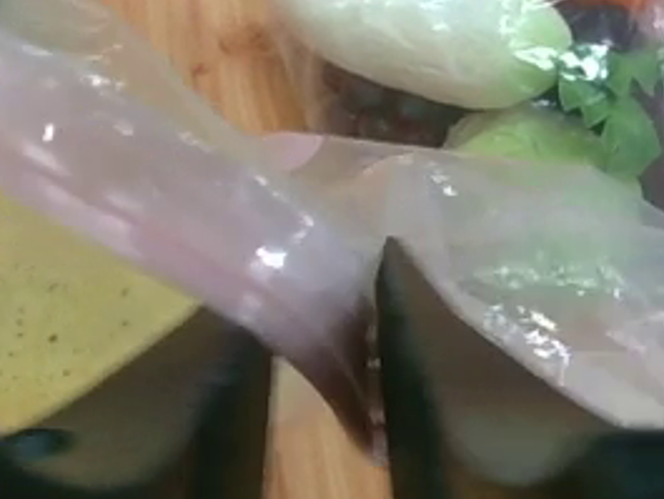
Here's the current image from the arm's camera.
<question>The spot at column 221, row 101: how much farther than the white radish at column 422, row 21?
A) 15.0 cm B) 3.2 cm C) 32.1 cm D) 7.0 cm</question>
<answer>D</answer>
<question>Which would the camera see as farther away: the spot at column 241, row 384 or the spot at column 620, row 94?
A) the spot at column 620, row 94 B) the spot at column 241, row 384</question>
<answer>A</answer>
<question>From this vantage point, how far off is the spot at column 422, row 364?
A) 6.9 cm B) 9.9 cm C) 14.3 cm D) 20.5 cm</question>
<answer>B</answer>
